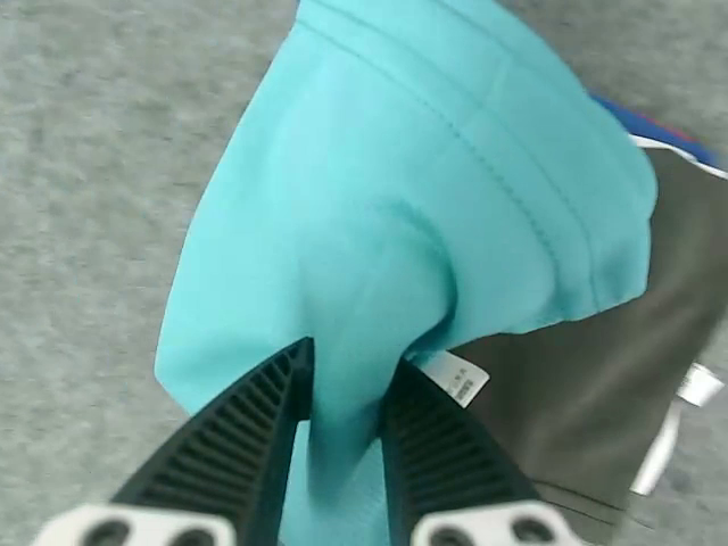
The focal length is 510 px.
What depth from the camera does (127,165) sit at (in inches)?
10.44

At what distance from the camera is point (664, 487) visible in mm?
302

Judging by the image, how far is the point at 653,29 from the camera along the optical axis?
0.914 feet

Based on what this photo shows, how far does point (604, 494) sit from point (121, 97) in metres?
0.297

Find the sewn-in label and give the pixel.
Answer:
[455, 379]

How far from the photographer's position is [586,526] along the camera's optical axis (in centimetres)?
22.4

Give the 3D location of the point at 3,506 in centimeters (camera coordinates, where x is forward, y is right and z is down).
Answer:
(27.5, -20.1, 12.7)

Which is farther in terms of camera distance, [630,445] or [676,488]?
[676,488]

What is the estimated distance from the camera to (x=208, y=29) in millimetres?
263

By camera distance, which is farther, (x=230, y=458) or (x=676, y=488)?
(x=676, y=488)

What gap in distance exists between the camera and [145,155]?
0.266 m

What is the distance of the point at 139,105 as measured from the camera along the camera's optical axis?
0.864 ft

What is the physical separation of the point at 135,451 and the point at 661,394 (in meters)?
0.259

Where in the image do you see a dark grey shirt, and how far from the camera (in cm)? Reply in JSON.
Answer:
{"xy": [580, 388], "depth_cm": 21.9}

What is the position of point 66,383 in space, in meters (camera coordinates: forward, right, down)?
(0.273, -0.163, 0.059)

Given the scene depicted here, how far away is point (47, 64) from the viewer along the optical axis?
25.9 centimetres

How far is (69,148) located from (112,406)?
5.37 inches

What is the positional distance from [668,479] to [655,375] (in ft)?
0.428

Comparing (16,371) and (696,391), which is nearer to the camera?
(696,391)

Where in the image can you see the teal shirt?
(398, 205)
